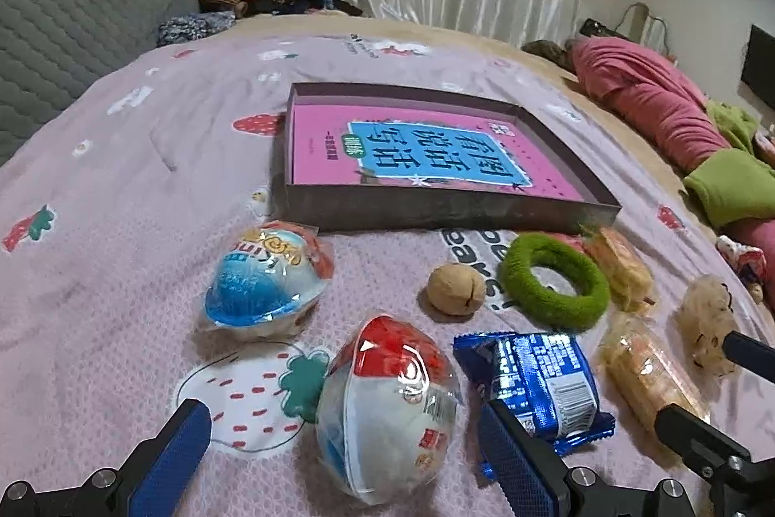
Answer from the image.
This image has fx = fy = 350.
Taking error as where the robot ended minus where it should be, in image x increasing rightward: if it should be at the blue-topped egg toy at column 266, row 279 but ended at the walnut, is the error negative or positive? Answer: Positive
From the camera's view, a person staring at the blue snack pack hears 'look at the blue-topped egg toy at column 266, row 279'. Which way do they turn, left or right? Answer: Left
With the least rotation, the arm should get the blue snack pack off the edge of the image. Should the camera yaw left or right? Answer: Left
